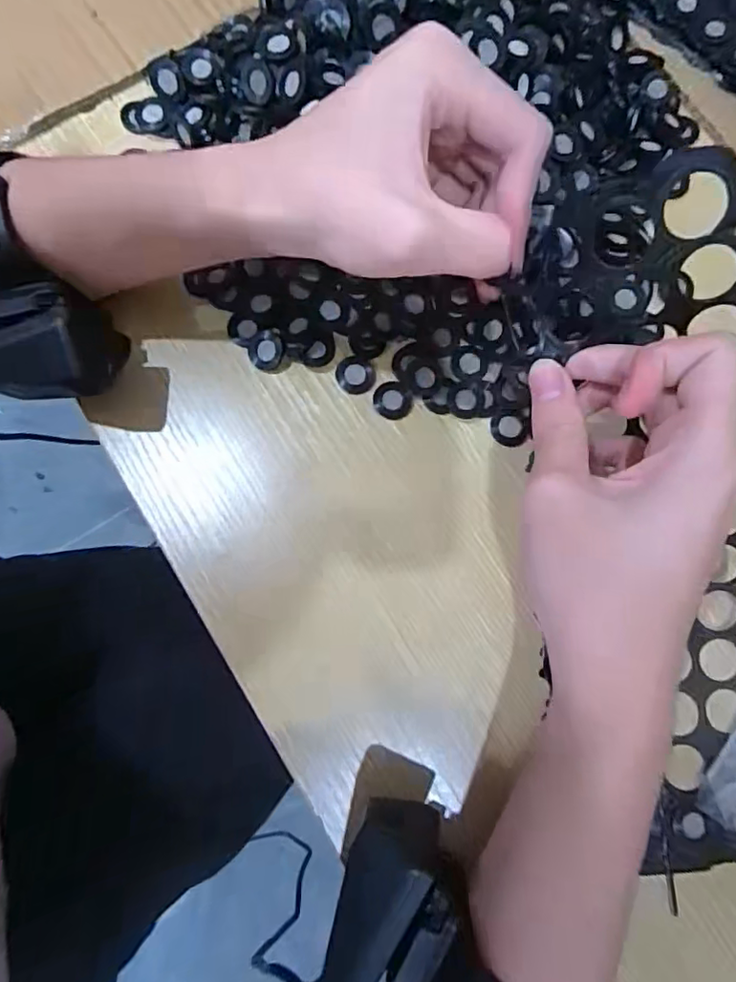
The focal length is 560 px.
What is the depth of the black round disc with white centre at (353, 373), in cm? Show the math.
Edges: (335, 375), (376, 375)
Physical size ≈ 2.0 cm
Size in pixels = 376 - 335 = 41 px
Depth = focal length × physical size / size in pixels = 560 × 2.0 / 41 = 27.3 cm
